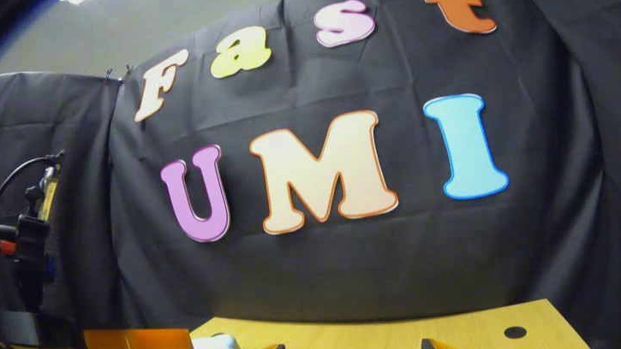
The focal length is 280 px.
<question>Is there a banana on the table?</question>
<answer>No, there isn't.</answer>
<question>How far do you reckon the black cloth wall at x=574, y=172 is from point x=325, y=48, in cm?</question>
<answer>88.1 cm.</answer>
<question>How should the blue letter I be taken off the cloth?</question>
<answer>Peel it away gently from one edge so that it doesn't bend or tear.</answer>
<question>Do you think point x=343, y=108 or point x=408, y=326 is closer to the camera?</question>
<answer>Point x=408, y=326.</answer>
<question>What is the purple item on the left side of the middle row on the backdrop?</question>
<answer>It is a cutout of the letter U.</answer>
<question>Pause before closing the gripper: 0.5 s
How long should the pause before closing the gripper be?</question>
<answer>The pause should be 0.5 s.</answer>
